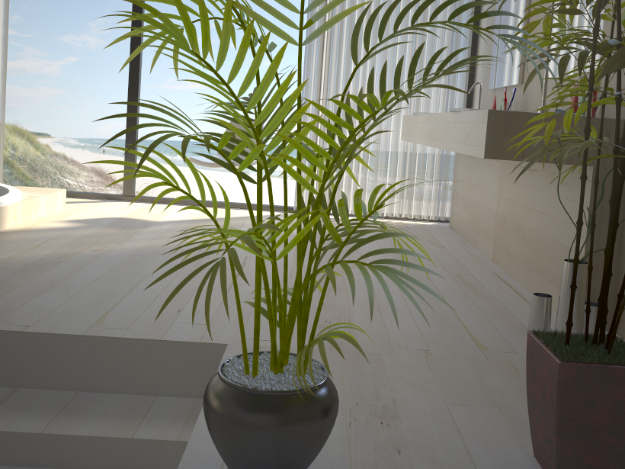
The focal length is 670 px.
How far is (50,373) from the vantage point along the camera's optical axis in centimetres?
210

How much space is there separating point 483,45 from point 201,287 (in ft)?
13.4

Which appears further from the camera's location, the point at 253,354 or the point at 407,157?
the point at 407,157

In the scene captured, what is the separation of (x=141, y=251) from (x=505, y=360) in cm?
190

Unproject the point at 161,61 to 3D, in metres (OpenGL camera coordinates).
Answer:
(-3.28, 3.77, -14.57)

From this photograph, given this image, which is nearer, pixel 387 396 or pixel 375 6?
pixel 387 396

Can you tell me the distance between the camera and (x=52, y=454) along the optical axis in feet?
6.06

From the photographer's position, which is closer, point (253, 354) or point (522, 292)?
point (253, 354)

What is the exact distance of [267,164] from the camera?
1.34m

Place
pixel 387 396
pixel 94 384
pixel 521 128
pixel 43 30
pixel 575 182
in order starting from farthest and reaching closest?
pixel 43 30 > pixel 575 182 > pixel 521 128 > pixel 94 384 > pixel 387 396

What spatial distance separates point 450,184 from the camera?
491 centimetres

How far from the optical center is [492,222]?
3.68 metres

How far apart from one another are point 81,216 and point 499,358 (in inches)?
116

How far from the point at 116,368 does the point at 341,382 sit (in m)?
0.71

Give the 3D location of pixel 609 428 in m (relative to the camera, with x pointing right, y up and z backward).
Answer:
(0.57, -0.37, -1.31)

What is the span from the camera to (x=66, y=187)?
14.4m

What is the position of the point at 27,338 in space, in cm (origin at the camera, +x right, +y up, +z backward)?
(-85, -30, -208)

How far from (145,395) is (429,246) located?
7.43ft

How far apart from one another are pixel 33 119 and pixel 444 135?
41.2 ft

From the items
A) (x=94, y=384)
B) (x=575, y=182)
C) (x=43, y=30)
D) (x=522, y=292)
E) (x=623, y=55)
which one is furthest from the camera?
(x=43, y=30)

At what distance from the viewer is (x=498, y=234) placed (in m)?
3.55

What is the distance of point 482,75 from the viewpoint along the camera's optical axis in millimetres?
4608

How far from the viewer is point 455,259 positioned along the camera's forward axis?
3.64m
